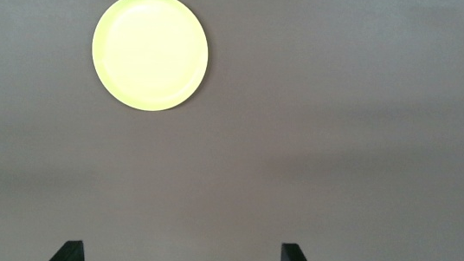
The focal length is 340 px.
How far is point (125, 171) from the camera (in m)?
0.602
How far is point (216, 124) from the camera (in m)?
0.579
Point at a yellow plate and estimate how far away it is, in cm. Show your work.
Pixel: (149, 41)
Opposite edges: (108, 9), (192, 93)
Apparent size = √((192 - 108)² + (93 - 9)²) = 119 px
Real size ≈ 18.5 cm
Depth = focal length · real size / apparent size = 340 · 18.5 / 119 = 52.9 cm
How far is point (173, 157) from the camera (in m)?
0.595
